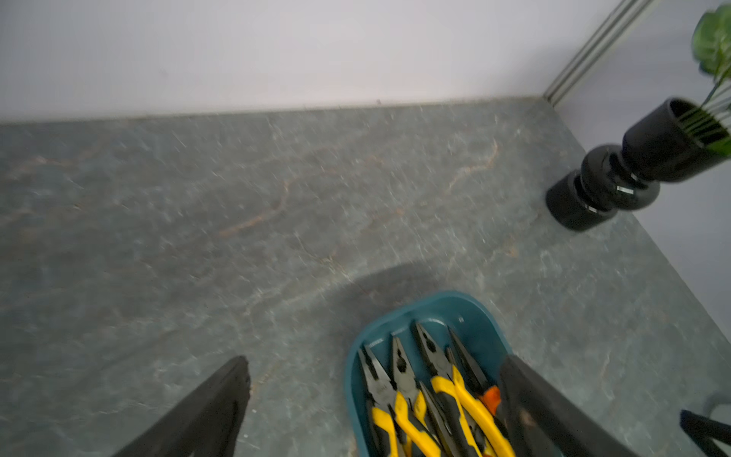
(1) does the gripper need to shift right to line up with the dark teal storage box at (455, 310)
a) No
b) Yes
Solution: b)
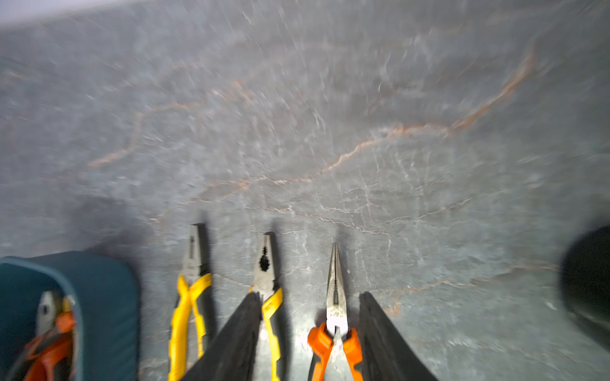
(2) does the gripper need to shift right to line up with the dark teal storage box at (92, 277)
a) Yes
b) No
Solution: b)
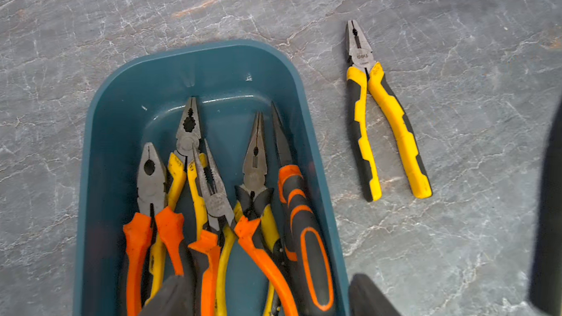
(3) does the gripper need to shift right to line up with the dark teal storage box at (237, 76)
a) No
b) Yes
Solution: a)
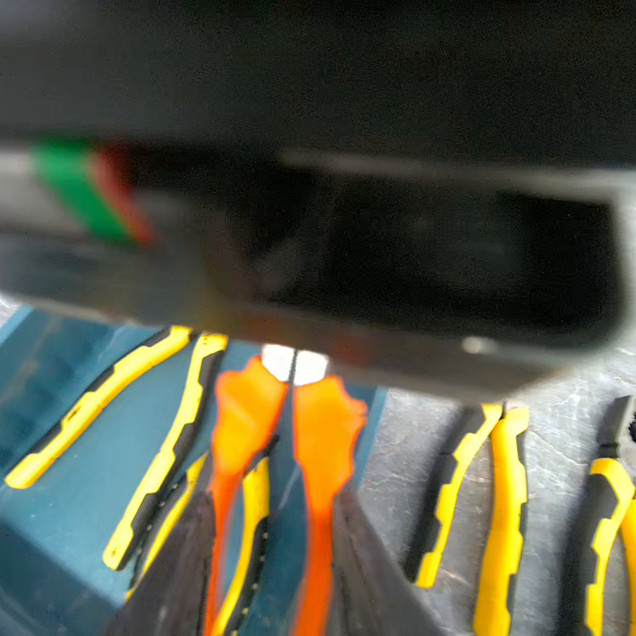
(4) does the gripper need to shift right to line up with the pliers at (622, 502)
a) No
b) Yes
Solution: b)
